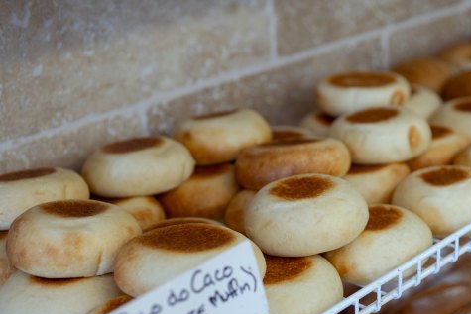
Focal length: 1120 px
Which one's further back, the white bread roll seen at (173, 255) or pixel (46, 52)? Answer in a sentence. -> It would be pixel (46, 52).
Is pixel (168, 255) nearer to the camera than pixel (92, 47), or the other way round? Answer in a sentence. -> Pixel (168, 255) sits closer.
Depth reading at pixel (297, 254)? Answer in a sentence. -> That's 32.9 inches.
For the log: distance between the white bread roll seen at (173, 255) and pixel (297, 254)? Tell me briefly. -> roughly 4.5 inches
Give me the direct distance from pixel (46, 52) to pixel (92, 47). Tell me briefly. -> Estimated: 2.0 inches.
